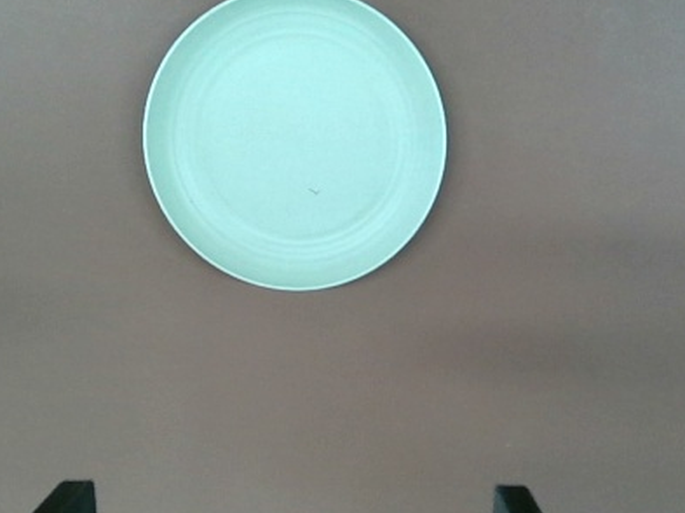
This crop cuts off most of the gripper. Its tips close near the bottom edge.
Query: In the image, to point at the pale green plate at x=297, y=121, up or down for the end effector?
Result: up
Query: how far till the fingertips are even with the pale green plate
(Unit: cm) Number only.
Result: 37.1
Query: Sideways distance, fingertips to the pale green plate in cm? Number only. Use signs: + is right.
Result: -2.3
